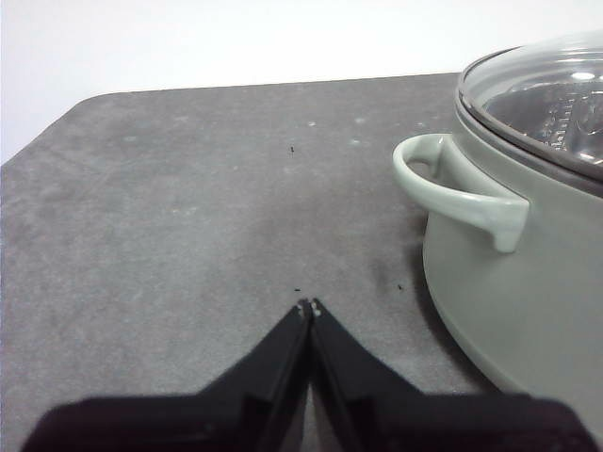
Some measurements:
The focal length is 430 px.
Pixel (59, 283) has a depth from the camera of 32.5 cm.
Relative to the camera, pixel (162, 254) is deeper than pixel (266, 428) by 27.9 cm.
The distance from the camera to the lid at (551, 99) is 27.9 cm.
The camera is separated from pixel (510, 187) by 17.4 cm.
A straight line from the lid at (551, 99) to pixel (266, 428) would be 29.0 cm long.
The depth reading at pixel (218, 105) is 66.0 cm.
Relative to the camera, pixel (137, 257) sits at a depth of 34.7 cm.
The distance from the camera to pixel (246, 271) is 32.6 cm.
